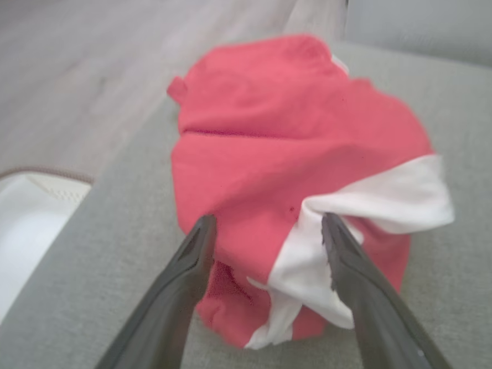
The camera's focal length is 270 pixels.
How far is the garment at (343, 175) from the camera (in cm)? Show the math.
True size ≈ 11.8 cm
Opposite edges: (176, 211), (438, 155)
Size in the image = √((438 - 176)² + (211 - 155)²) = 268 px
Depth = focal length × true size / size in the image = 270 × 11.8 / 268 = 11.9 cm
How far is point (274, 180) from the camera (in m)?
0.112
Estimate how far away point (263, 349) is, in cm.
12.9
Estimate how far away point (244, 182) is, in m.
0.109
